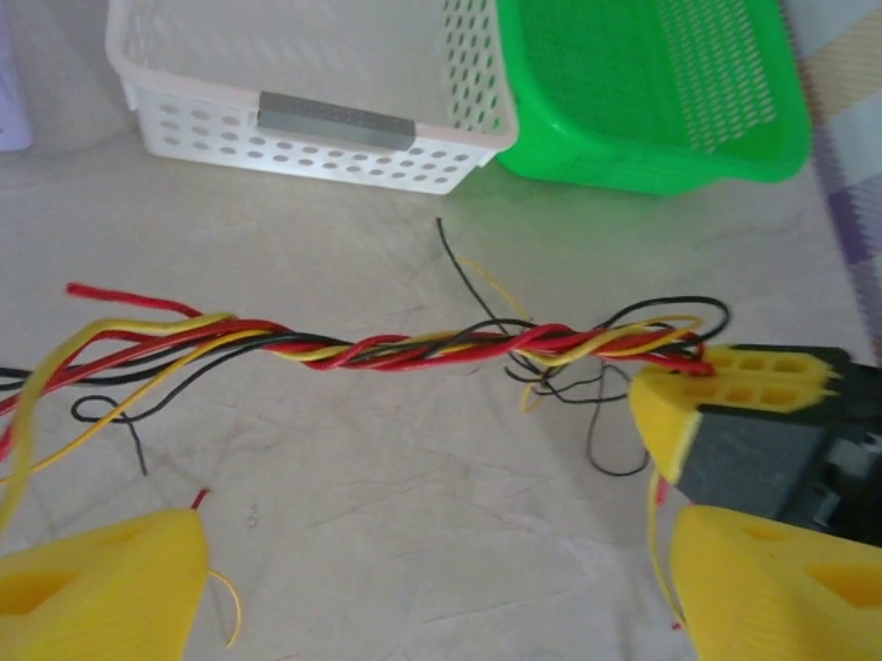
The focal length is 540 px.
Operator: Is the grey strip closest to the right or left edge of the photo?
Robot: left
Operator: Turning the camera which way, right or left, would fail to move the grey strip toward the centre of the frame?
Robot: right
